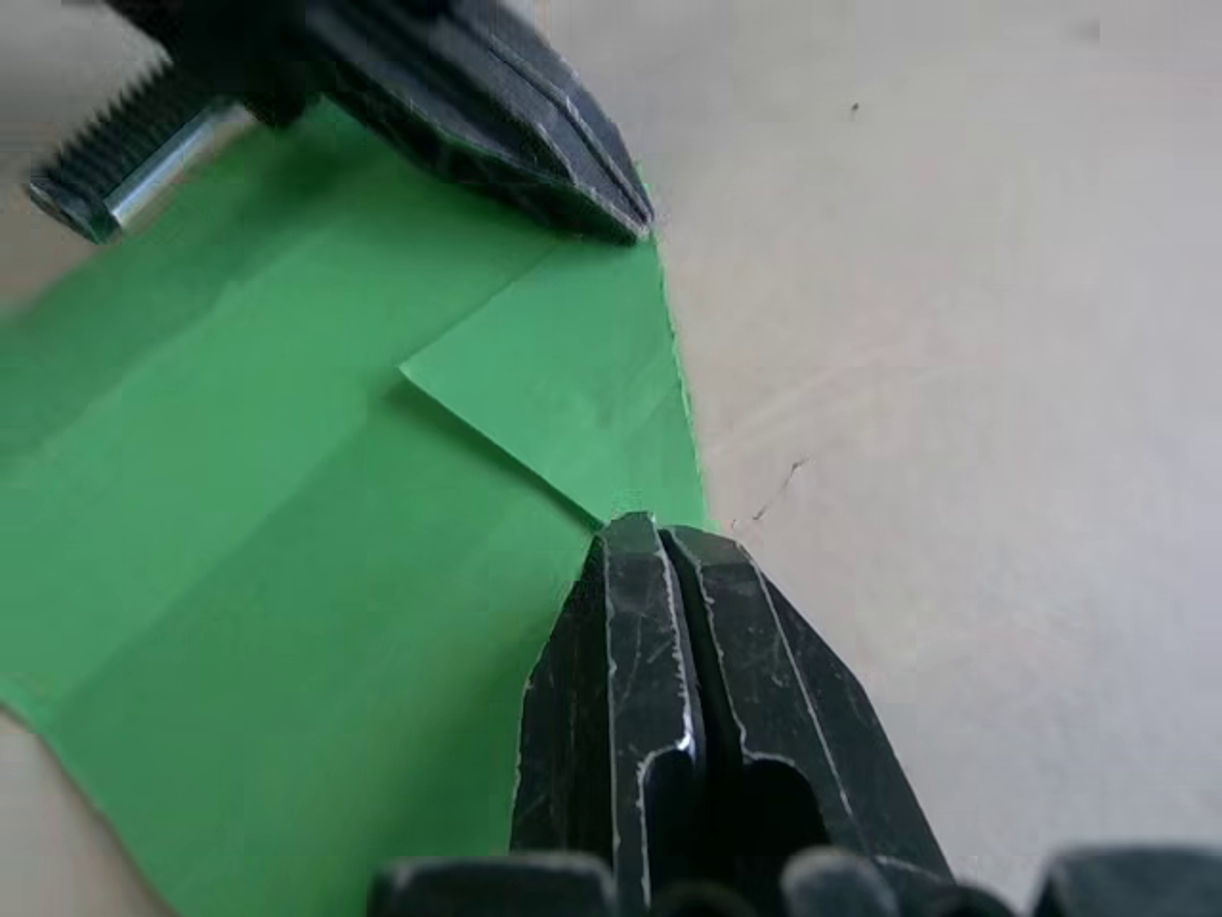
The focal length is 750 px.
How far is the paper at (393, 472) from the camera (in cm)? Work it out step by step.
Physical size: about 12.4 cm
Edges: (56, 750), (656, 256)
Apparent size = sqrt((656 - 56)^2 + (750 - 256)^2) = 777 px
Depth = focal length * physical size / apparent size = 750 * 12.4 / 777 = 12.0 cm
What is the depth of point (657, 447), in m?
0.125
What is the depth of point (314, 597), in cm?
11.1
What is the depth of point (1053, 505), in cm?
11.1
